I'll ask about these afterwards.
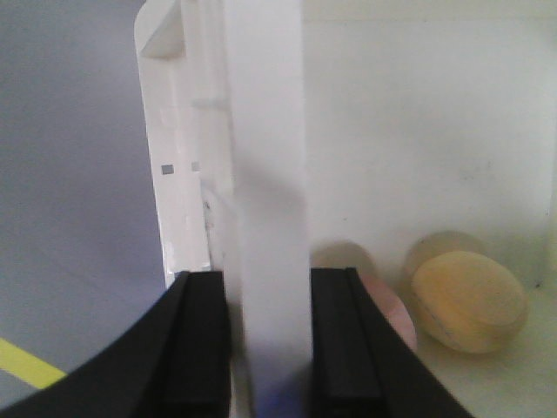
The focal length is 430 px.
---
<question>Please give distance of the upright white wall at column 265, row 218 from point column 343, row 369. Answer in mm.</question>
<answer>29 mm</answer>
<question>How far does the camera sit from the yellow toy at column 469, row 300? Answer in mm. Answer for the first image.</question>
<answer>309 mm</answer>
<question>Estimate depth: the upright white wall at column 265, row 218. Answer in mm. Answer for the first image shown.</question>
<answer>78 mm</answer>
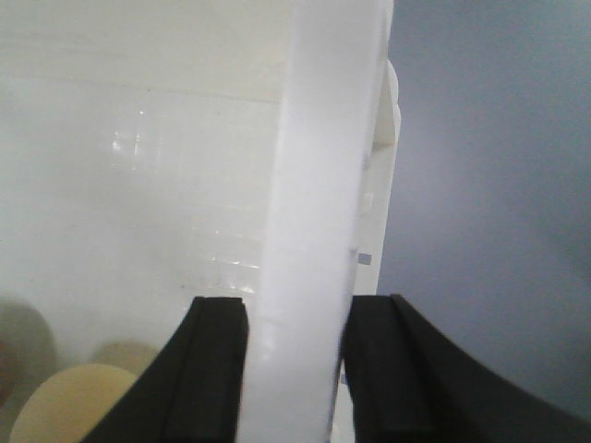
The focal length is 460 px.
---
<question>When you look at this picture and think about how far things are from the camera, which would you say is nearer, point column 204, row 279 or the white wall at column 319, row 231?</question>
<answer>The white wall at column 319, row 231</answer>
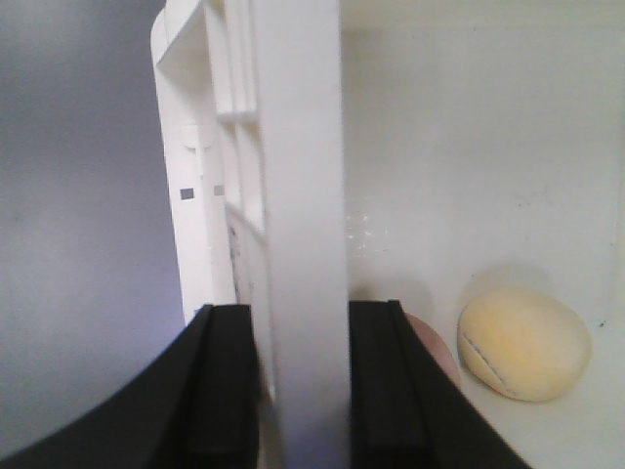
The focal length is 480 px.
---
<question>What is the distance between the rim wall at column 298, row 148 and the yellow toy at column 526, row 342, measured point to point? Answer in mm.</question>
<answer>285 mm</answer>
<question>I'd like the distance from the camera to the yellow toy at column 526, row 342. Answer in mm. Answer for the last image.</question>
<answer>304 mm</answer>
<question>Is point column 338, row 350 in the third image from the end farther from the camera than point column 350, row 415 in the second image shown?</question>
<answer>No</answer>
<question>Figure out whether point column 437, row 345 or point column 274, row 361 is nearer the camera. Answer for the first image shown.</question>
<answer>Point column 274, row 361</answer>
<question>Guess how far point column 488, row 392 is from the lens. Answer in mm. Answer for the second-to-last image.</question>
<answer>72 mm</answer>
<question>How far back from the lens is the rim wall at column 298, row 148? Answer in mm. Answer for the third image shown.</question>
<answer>74 mm</answer>
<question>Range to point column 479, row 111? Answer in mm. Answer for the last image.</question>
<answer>345 mm</answer>
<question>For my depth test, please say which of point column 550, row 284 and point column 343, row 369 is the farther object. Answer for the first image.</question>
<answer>Point column 550, row 284</answer>
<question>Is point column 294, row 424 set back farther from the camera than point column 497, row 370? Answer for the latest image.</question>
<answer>No</answer>
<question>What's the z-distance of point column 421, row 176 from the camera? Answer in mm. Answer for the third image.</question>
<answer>346 mm</answer>
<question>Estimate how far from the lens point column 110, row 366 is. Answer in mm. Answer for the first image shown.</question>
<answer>71 mm</answer>
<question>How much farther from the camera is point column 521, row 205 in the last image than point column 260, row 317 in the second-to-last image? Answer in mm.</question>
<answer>283 mm</answer>
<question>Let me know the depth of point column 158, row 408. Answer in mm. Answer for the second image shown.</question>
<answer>73 mm</answer>
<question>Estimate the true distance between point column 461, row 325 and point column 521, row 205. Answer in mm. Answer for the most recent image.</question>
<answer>103 mm</answer>
